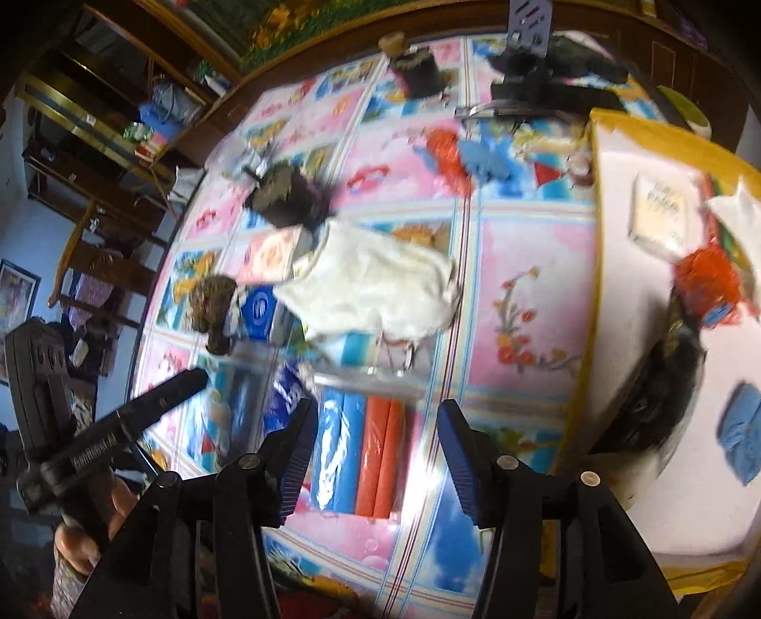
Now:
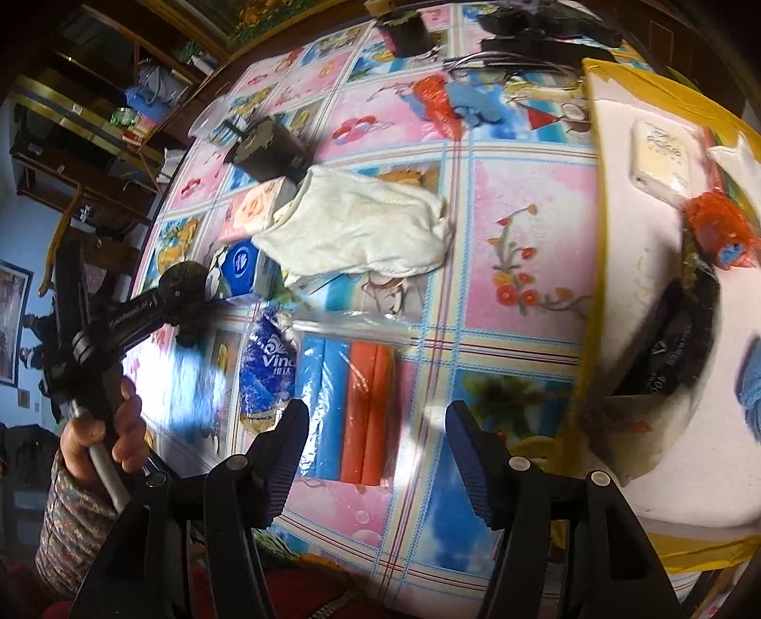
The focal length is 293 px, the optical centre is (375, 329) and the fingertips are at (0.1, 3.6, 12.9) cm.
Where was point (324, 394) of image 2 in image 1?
[342, 441]
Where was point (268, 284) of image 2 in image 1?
[285, 332]
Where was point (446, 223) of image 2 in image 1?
[455, 287]
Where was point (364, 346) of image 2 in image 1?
[379, 400]
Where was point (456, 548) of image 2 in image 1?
[455, 573]
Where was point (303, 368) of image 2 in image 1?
[324, 418]
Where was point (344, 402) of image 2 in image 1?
[360, 448]
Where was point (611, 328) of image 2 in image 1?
[597, 387]
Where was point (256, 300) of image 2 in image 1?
[273, 345]
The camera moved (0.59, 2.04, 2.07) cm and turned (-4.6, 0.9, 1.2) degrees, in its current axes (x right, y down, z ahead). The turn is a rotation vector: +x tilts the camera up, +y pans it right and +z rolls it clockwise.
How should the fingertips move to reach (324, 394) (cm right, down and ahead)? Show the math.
Same point in image 1: (342, 441)
Lens distortion: too large to triangulate
Estimated depth ~ 15.4 cm
Right of the camera ~ -2.8 cm
Down from the camera ~ 3.6 cm
From the fingertips = (right, down, depth) - fingertips = (-2.8, 3.6, 15.4) - (0.1, 3.6, 12.9) = (-2.9, 0.0, 2.5) cm
Between the fingers? no
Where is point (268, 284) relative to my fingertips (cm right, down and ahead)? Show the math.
Same point in image 1: (285, 332)
Lens distortion: too large to triangulate
Estimated depth ~ 21.9 cm
Right of the camera ~ -8.5 cm
Down from the camera ~ -3.5 cm
From the fingertips = (right, down, depth) - fingertips = (-8.5, -3.5, 21.9) - (0.1, 3.6, 12.9) = (-8.6, -7.1, 9.0) cm
Between the fingers? no
